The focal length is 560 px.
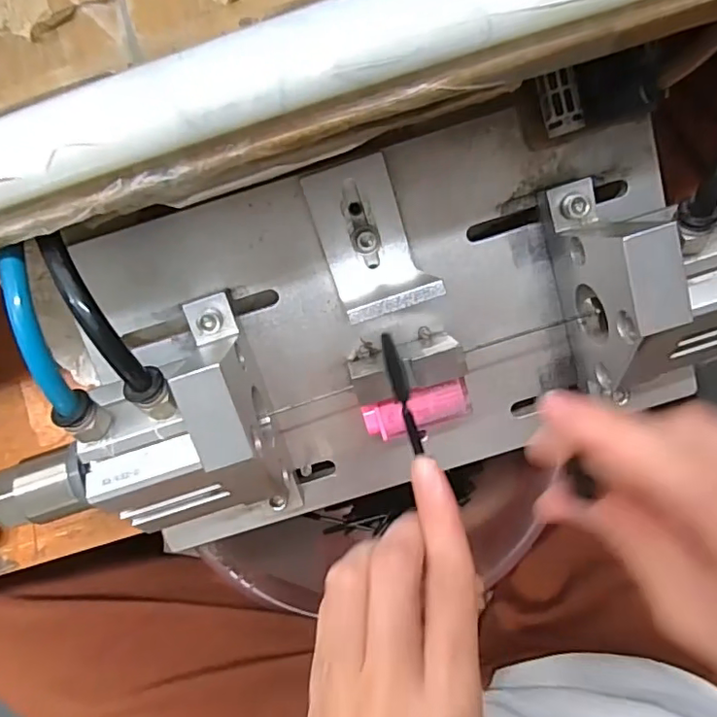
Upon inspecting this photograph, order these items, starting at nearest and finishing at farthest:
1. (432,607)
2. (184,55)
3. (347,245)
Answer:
(184,55) → (432,607) → (347,245)

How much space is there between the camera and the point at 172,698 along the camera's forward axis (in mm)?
381

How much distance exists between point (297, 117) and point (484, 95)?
0.06 m

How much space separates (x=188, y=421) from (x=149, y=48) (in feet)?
0.41

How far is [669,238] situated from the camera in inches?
7.79

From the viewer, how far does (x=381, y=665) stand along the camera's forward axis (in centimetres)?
18.2

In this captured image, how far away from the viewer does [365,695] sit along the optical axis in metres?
0.18

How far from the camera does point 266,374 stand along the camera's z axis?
10.52 inches

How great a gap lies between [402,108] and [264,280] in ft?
0.36

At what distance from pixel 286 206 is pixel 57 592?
32.0 centimetres

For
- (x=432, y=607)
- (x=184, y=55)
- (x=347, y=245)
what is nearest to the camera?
(x=184, y=55)

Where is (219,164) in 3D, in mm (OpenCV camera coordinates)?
(-43, -60, 171)

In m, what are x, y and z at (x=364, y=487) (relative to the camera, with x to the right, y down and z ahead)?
(0.003, 0.064, 0.283)

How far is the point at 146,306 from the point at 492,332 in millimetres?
163

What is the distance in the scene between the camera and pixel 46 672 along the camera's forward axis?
0.37m

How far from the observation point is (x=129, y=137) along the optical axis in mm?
160

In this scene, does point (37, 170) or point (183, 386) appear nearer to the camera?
point (37, 170)

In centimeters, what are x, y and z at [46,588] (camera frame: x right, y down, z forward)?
(-21.6, 15.8, 38.6)

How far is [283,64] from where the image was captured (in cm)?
15.6

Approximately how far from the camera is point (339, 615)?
0.19 m

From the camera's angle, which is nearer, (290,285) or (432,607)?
(432,607)

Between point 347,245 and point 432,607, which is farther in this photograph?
point 347,245
